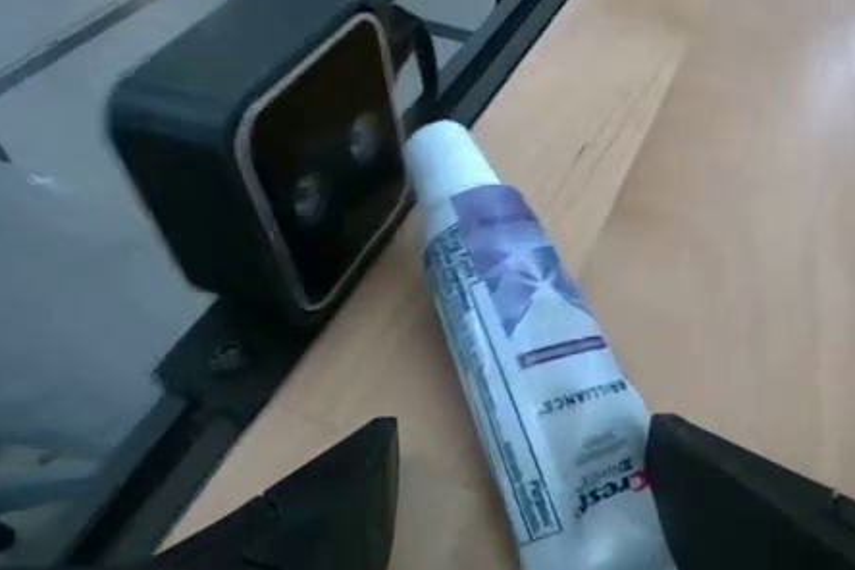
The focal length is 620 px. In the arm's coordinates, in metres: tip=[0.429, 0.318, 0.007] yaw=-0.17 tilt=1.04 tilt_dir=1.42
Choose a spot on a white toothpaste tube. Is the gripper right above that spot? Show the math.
White toothpaste tube: pixel (520, 391)
Where the gripper would land: (520, 442)
Error right in the picture ≈ -0.001 m
Error up in the picture ≈ 0.001 m
Picture right, in the arm's axes = (cos(yaw), sin(yaw)) = (cos(-0.17), sin(-0.17)) = (0.986, -0.169)
Picture up, in the arm's axes = (-sin(yaw), cos(yaw)) = (0.169, 0.986)
Move = error right × picture right + error up × picture up = -0.001 × (0.986, -0.169) + 0.001 × (0.169, 0.986) = (-0.001, 0.001) m
Goal = tip + move = (0.429, 0.318) + (-0.001, 0.001) = (0.428, 0.319) m
Distance to move = √((-0.001)² + 0.001²) = 0.001 m
Lined up (within 0.02 m)? 0.001 < 0.02, so yes
